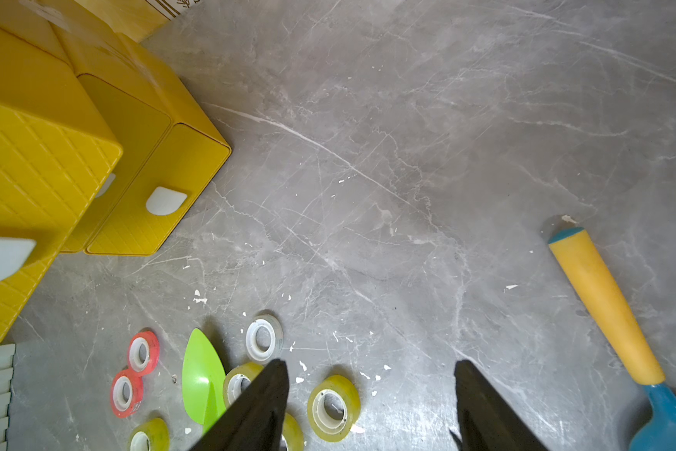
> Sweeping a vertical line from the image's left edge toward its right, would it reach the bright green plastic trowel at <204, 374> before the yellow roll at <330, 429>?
yes
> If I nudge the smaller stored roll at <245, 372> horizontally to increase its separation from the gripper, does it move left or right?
left
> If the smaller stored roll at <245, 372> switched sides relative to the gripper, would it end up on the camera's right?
yes
